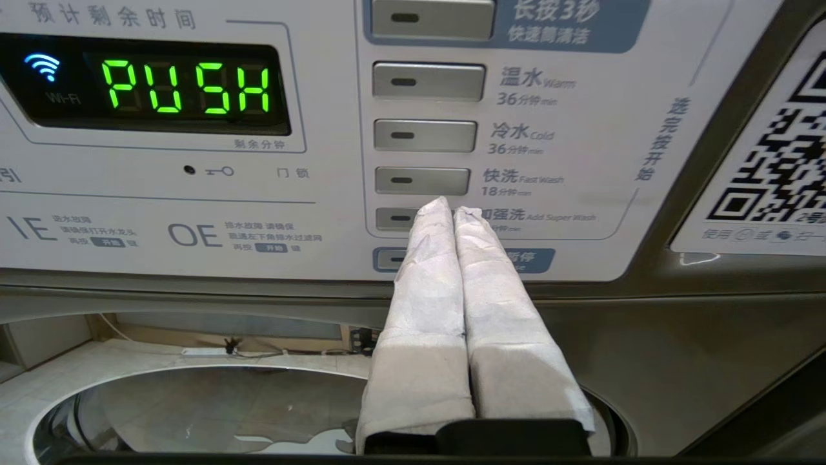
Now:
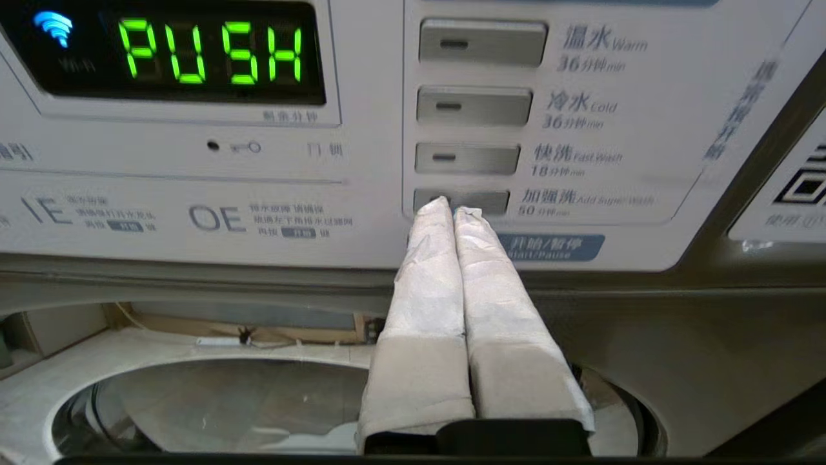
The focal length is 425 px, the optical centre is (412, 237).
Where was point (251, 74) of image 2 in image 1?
[223, 107]
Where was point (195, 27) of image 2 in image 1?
[171, 66]
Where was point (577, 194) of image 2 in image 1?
[526, 212]
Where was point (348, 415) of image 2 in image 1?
[333, 422]
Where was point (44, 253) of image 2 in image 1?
[30, 268]
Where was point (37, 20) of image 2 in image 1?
[27, 60]
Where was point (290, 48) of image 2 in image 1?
[258, 84]
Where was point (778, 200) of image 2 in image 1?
[711, 216]
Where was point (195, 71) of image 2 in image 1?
[171, 103]
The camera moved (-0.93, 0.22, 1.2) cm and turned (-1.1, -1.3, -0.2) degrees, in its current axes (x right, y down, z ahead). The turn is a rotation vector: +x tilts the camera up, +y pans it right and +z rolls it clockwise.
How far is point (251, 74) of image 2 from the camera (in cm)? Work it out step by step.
Same point in image 1: (223, 107)
Lens distortion: small
Corrected for the turn = (223, 107) rotated by (1.1, 1.3, 0.2) degrees = (234, 99)
Shift in y = 99 - 74 = 25 px
Pixels from centre = 99 - 237 = -138 px
Depth = (focal length * move down - pixels from centre * move ahead) / shift = (425 * 0.22 - (-138) * 1.2) / 25 = (93.5 - (-165.6)) / 25 = 259.1 / 25 = 10.4 cm
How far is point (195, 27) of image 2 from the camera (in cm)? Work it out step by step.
Same point in image 1: (171, 66)
Lens distortion: small
Corrected for the turn = (171, 66) rotated by (1.1, 1.3, 0.2) degrees = (182, 58)
Shift in y = 58 - 27 = 31 px
Pixels from centre = 58 - 237 = -179 px
Depth = (focal length * move down - pixels from centre * move ahead) / shift = (425 * 0.22 - (-179) * 1.2) / 31 = (93.5 - (-214.8)) / 31 = 308.3 / 31 = 9.9 cm
